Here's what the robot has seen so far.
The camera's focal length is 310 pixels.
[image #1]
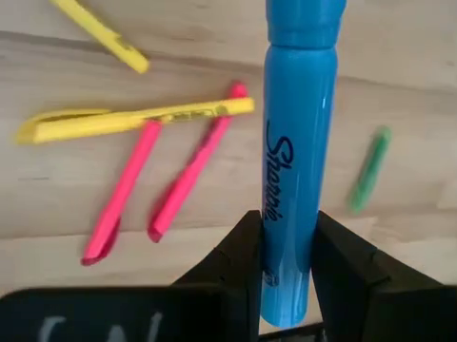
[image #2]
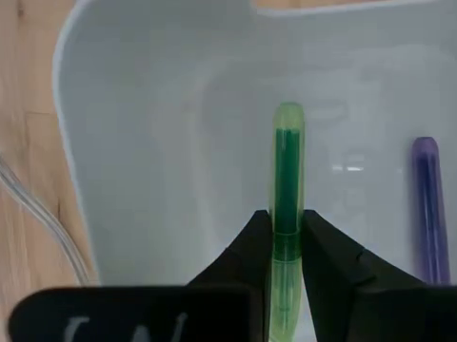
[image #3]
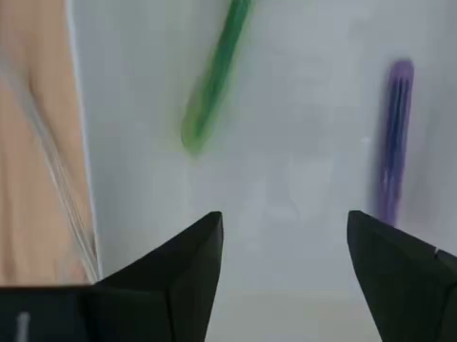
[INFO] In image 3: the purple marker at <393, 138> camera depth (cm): 14.5
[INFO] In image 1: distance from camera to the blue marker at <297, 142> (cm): 7.2
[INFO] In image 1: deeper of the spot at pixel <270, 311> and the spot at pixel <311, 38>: spot at pixel <270, 311>
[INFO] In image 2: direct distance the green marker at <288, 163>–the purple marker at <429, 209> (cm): 8.2
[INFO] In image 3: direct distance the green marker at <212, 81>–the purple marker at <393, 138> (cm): 9.2
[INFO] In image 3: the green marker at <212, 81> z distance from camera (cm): 14.5
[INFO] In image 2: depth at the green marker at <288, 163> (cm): 9.8
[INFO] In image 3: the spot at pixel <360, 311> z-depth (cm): 18.4
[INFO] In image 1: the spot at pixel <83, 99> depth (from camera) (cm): 18.7
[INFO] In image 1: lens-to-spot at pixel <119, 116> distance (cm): 18.7
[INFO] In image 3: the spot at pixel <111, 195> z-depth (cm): 17.2
